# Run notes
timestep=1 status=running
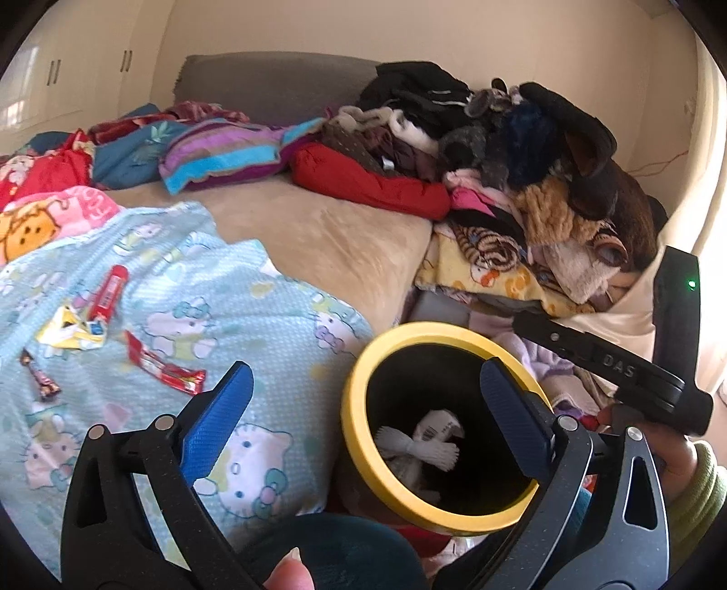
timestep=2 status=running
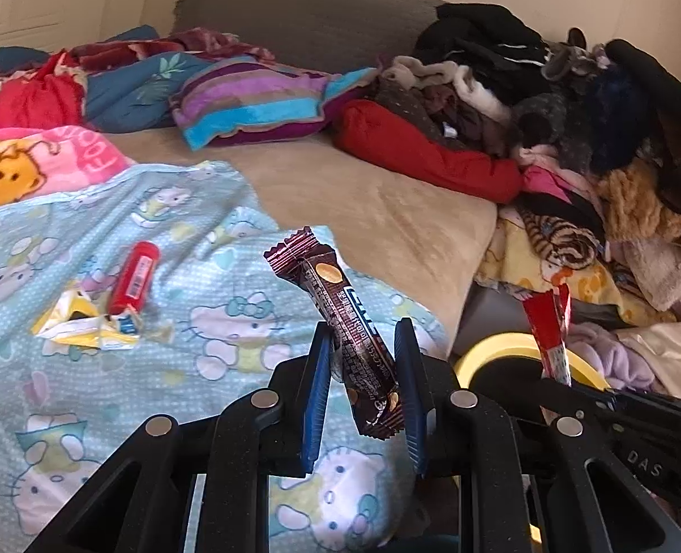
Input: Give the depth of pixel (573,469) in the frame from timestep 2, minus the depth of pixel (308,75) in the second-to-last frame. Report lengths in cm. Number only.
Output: -115.3
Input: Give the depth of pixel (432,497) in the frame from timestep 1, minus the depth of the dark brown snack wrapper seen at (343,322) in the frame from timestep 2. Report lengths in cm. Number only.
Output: 24.5
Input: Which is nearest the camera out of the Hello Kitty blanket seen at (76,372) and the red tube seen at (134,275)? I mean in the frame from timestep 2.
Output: Hello Kitty blanket
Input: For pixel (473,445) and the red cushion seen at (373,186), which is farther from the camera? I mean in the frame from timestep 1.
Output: red cushion seen at (373,186)
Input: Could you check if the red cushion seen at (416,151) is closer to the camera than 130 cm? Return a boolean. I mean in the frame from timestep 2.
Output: True
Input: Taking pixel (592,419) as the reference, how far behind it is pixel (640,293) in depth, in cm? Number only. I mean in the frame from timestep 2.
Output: 53.4
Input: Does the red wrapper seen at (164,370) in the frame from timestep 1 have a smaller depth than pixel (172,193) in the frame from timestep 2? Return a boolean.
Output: True
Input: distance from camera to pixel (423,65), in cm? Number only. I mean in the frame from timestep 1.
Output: 85.4
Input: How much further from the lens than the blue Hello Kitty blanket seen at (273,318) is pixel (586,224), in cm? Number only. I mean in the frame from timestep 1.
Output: 28.5
